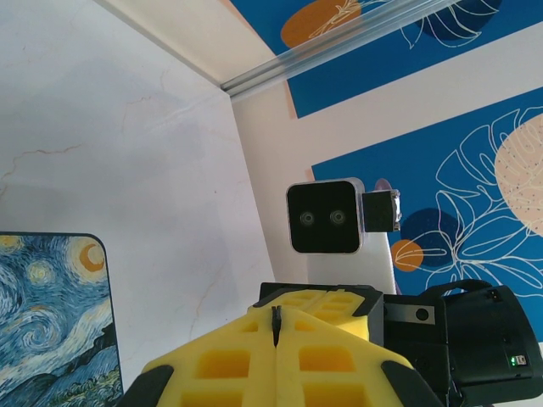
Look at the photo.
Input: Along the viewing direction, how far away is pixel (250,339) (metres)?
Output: About 0.073 metres
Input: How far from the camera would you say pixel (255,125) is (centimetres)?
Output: About 78.3 centimetres
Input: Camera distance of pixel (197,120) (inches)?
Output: About 23.0 inches
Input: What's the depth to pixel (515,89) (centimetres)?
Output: About 59.7 centimetres
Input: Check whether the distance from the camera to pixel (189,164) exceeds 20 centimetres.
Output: Yep
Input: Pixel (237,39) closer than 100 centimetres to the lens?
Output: Yep
